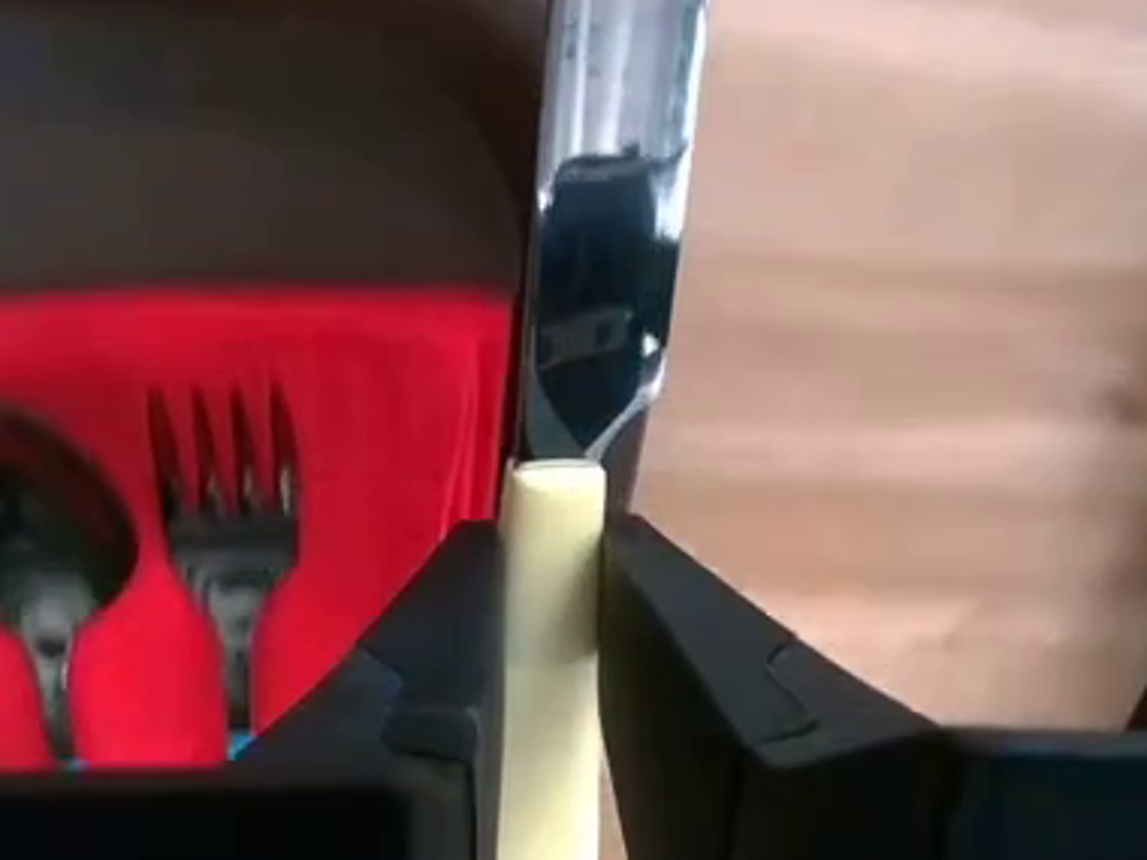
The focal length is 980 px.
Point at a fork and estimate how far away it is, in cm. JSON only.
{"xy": [230, 520], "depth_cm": 18.7}
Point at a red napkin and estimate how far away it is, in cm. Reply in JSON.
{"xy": [384, 360], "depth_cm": 17.9}
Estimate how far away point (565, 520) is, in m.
0.097
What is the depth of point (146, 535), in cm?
18.5
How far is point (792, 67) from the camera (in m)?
0.187
